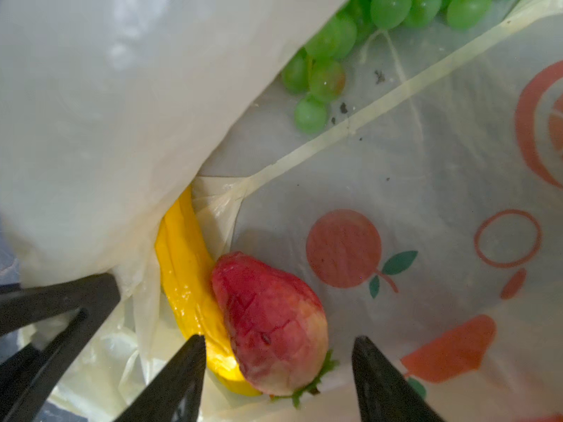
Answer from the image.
In gripper coordinates, the offset from the fingertips to the red strawberry is 0.3 cm to the left, 0.7 cm up and 1.3 cm forward.
